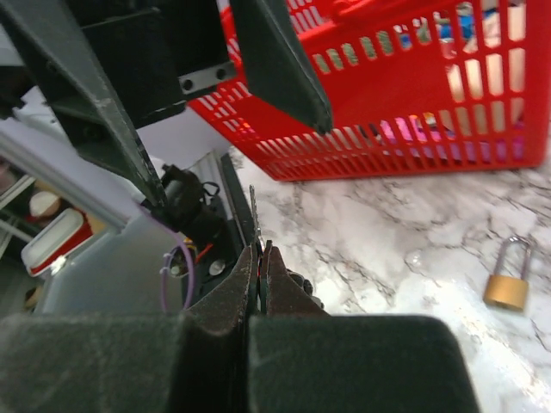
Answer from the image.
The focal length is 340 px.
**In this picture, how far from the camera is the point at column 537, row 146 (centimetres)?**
32.5 cm

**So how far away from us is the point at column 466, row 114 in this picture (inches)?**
12.7 in

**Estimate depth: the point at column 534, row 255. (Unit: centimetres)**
30.8 cm

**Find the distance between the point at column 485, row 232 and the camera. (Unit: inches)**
13.6 in

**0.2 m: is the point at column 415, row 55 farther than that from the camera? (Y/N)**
Y

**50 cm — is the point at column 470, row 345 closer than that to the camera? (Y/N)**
Y

